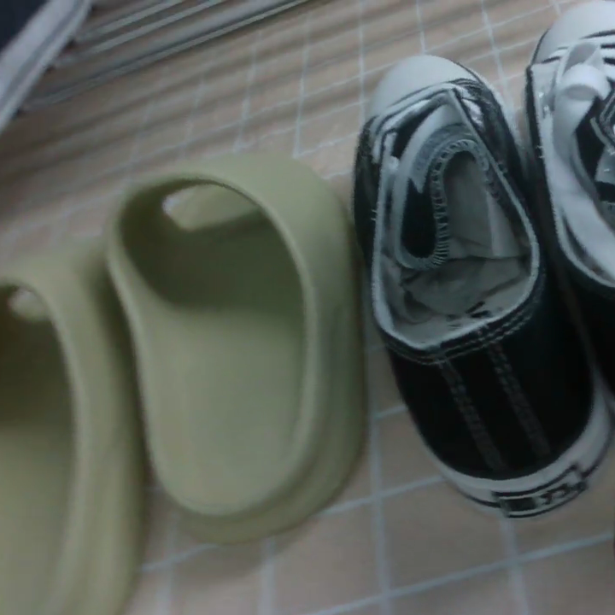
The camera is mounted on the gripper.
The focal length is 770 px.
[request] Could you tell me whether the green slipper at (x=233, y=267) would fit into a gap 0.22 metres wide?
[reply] yes
